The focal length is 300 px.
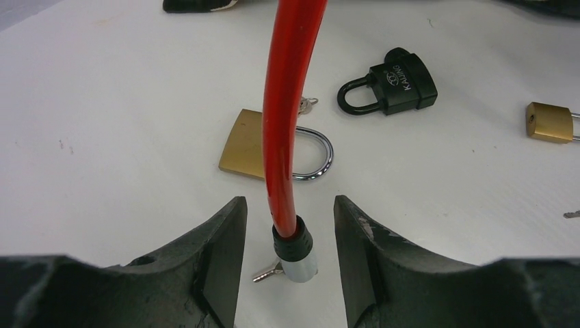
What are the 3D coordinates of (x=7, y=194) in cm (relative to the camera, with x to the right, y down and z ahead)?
(-28.1, 2.9, 28.7)

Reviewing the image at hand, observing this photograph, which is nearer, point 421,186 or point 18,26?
point 421,186

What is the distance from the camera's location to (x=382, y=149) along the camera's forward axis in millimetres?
278

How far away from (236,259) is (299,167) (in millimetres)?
164

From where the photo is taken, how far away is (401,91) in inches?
10.89

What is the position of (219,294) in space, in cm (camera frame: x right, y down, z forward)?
(-2.4, 4.1, 9.2)

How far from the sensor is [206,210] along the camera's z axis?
265 millimetres

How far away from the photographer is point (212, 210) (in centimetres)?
26.4

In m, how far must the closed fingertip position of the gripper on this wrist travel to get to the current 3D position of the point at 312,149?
0.139

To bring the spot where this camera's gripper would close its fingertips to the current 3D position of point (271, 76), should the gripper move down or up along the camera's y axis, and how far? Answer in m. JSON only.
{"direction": "up", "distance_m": 0.044}

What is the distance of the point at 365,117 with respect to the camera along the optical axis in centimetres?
29.5

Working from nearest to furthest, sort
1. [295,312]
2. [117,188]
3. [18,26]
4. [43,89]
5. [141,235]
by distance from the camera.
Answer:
[295,312], [141,235], [117,188], [43,89], [18,26]

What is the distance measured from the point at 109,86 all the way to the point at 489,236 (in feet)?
1.358

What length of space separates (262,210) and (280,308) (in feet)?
0.263

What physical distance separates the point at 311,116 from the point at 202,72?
0.466 feet

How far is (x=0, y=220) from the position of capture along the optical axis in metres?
0.275

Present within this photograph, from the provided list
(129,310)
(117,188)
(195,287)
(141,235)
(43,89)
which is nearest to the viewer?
(129,310)

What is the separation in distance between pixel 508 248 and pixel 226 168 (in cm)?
24.2

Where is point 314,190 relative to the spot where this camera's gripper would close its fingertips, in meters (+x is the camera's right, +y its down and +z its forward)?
(0.020, 0.004, 0.116)

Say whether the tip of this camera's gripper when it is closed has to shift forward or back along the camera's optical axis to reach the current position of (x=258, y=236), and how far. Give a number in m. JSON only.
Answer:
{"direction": "forward", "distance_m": 0.102}

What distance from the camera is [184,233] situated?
25.7 centimetres

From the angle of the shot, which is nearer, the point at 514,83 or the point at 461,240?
the point at 461,240

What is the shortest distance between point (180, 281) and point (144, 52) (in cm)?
37.6

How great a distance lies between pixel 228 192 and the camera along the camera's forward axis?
10.66 inches

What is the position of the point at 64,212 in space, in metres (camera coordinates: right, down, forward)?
(-0.216, 0.044, 0.274)

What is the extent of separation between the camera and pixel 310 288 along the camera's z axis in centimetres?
23.0

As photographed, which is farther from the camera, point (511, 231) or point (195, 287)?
point (511, 231)
